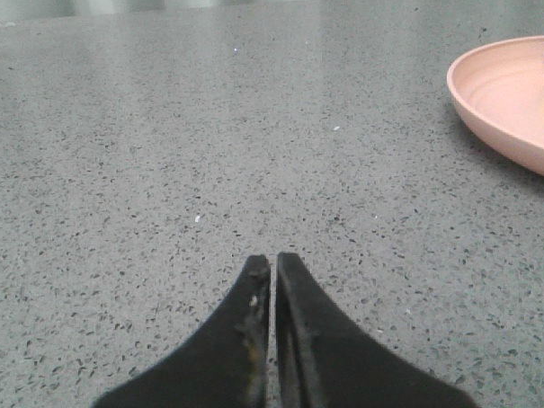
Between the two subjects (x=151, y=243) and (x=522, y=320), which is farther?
(x=151, y=243)

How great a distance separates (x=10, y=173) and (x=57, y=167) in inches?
1.08

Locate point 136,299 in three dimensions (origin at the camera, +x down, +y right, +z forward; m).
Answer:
(0.039, -0.056, 0.186)

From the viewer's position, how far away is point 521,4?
53.1 cm

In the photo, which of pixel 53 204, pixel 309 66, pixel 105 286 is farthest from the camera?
pixel 309 66

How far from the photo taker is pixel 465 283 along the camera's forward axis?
0.602ft

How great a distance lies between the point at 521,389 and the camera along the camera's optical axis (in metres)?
0.147

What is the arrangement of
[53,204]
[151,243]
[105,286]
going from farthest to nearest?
[53,204]
[151,243]
[105,286]

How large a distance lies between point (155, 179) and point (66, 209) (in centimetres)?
5.0

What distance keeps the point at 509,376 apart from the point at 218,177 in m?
0.169

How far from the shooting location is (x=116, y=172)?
0.877 feet

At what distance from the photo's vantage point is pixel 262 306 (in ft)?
0.283

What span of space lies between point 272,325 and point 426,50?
0.348m

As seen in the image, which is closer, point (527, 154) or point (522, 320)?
point (522, 320)

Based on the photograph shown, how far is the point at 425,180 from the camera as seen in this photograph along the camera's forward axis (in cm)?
24.3

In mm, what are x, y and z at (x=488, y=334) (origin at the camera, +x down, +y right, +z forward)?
(47, 78, 164)

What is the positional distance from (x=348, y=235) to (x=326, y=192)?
3.6cm

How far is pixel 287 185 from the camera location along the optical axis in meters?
0.247

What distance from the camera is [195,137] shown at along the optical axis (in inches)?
11.78

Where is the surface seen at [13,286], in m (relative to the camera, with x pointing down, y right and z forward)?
(0.036, -0.113, 0.197)

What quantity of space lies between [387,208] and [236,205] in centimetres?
7.8

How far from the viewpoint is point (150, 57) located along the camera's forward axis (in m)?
0.448

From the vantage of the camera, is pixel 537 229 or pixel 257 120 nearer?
pixel 537 229
